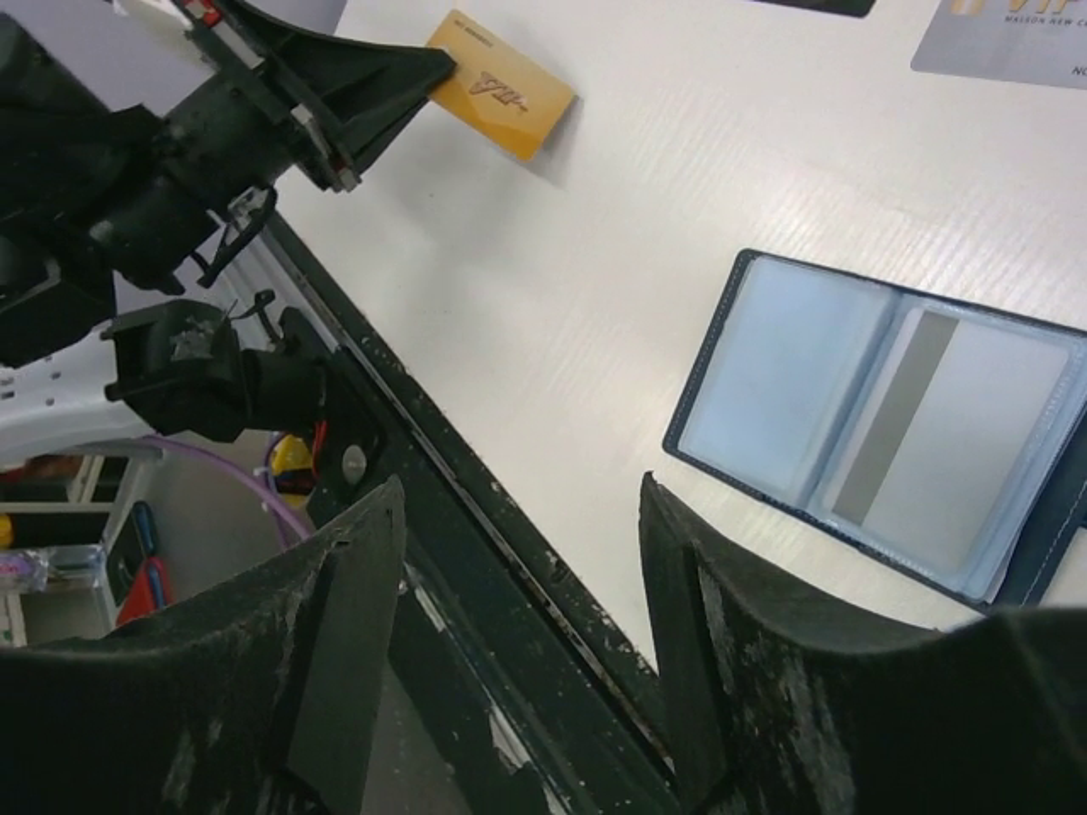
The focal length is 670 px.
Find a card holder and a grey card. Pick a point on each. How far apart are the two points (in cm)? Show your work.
Card holder: at (907, 420), depth ~ 25.1 cm
Grey card: at (1013, 41), depth ~ 24.8 cm
Offset across the image ~ 14.8 cm
Depth offset = 25.1 - 24.8 = 0.3 cm
Distance = sqrt(offset across the image**2 + depth offset**2) = sqrt(14.8**2 + 0.3**2) = 14.8 cm
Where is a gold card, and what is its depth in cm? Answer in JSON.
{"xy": [496, 92], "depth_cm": 37.6}
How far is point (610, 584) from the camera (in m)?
0.344
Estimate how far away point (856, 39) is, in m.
0.287
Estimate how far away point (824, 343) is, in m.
0.277
